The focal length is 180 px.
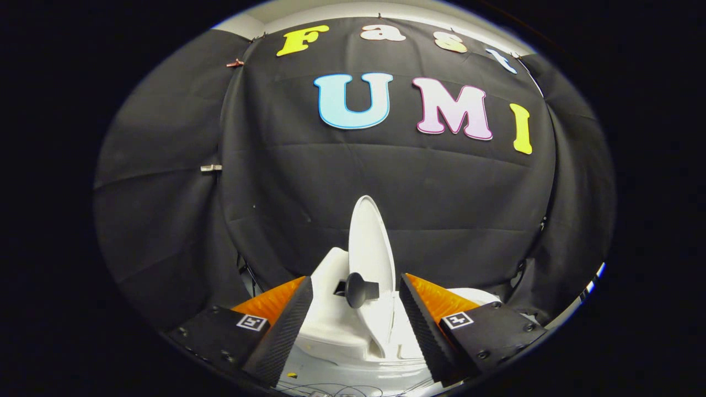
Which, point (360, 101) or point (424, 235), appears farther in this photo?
point (424, 235)

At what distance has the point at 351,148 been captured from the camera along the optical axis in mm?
687

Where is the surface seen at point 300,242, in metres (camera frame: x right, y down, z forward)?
(-0.282, 0.206, 0.831)

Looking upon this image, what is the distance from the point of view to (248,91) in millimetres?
620

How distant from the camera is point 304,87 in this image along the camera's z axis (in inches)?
24.36

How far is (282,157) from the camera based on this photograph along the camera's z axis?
2.325 ft

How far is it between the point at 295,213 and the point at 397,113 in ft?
2.182

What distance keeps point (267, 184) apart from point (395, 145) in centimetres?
59.7

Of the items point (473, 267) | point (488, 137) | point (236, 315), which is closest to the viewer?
point (236, 315)

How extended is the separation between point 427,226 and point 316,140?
0.629 metres

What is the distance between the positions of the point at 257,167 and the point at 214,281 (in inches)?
29.78

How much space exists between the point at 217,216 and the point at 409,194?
942 millimetres

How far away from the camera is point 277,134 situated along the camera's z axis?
2.245ft

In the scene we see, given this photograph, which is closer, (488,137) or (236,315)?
(236,315)

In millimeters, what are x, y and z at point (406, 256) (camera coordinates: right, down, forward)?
(224, 273, 796)

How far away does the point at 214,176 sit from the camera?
67.9 centimetres

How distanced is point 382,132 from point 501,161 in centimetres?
58.2

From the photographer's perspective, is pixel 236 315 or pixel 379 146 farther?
pixel 379 146

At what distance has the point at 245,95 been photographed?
62.5 cm

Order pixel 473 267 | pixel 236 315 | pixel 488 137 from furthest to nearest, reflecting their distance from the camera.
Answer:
pixel 473 267
pixel 488 137
pixel 236 315

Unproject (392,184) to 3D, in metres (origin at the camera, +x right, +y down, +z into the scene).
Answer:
(0.137, -0.099, 0.713)

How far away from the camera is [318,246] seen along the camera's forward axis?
82.4 cm

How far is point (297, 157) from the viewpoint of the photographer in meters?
0.707
